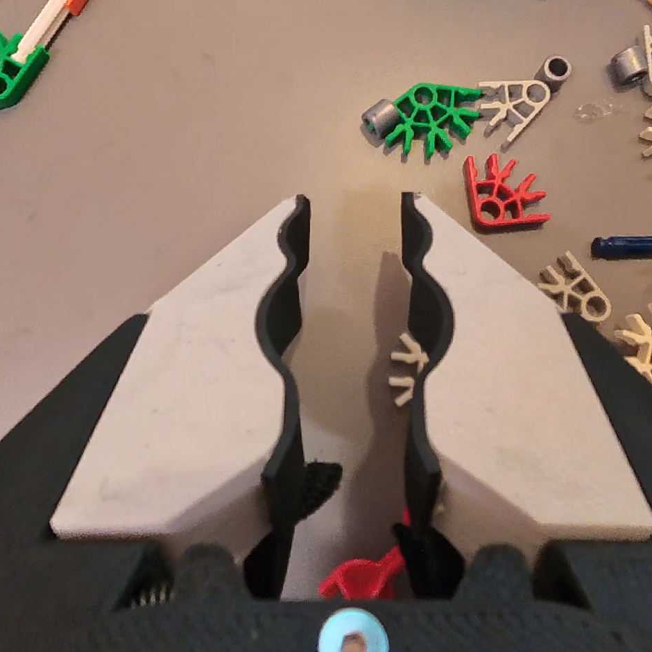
From the camera, how far is the spot at (376, 385) in mm? Digits only.
176

How far away from the viewer does the spot at (226, 86) sit in mm? Digits only.
182

Camera distance of the spot at (360, 417) in mm? Digits only.
176

